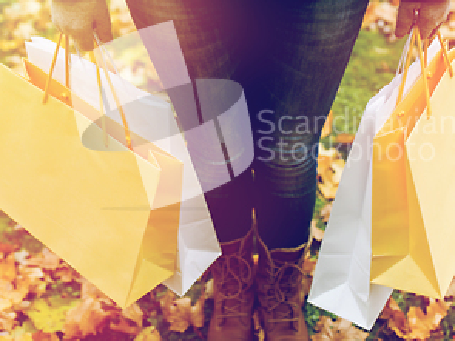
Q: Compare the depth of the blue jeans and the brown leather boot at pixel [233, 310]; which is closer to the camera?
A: blue jeans
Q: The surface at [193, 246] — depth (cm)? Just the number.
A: 86.5
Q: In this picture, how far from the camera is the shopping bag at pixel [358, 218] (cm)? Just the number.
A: 83.5
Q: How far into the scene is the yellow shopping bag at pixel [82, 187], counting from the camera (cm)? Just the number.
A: 78.7
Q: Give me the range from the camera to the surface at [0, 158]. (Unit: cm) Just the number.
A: 86.5
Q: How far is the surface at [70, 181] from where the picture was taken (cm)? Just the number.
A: 79.9
